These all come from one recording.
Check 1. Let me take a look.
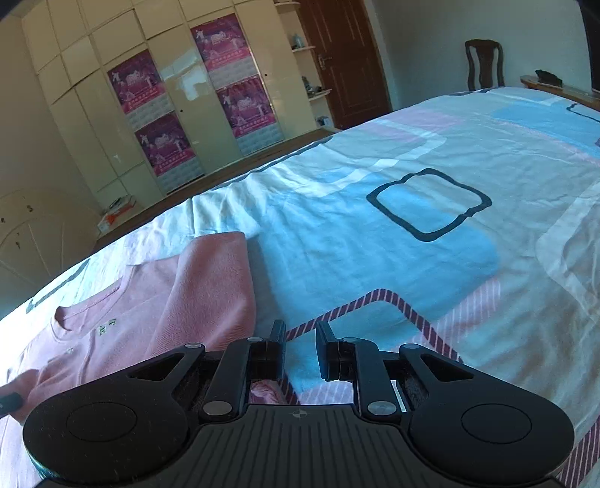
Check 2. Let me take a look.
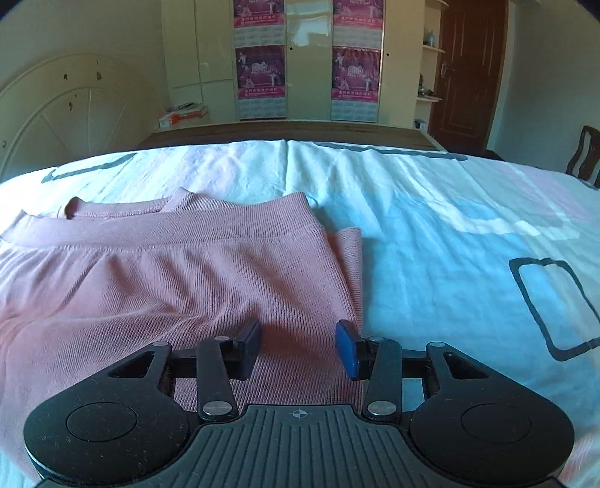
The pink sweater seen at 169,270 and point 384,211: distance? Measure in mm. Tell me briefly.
Estimated: 198 millimetres.
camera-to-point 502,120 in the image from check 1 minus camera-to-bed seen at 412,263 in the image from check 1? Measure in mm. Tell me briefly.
By about 150 millimetres.
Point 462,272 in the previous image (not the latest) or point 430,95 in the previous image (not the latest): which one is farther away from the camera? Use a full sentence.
I'd go with point 430,95 in the previous image (not the latest).
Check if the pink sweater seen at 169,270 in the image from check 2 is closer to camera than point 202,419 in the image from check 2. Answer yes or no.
No.
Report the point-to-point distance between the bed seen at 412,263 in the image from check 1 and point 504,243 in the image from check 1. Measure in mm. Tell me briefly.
I get 86 millimetres.
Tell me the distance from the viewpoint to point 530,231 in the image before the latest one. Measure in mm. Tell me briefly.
Roughly 189 millimetres from the viewpoint.
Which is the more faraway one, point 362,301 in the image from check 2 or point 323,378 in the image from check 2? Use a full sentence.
Point 362,301 in the image from check 2 is the farther one.
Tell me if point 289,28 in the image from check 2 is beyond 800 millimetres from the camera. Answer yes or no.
Yes.
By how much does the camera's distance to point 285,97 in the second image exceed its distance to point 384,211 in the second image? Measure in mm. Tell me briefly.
Around 1747 millimetres, I think.
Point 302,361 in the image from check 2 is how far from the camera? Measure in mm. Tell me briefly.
146 millimetres or so.
